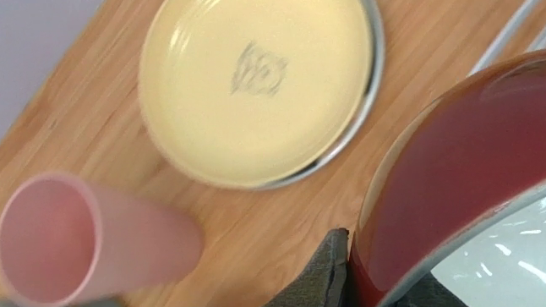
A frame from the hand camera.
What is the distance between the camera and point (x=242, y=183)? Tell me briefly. I'd say 42.7 cm.
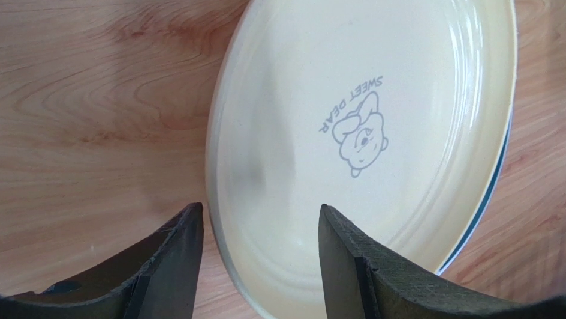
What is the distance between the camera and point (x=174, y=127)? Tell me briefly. I'd say 16.4 cm.
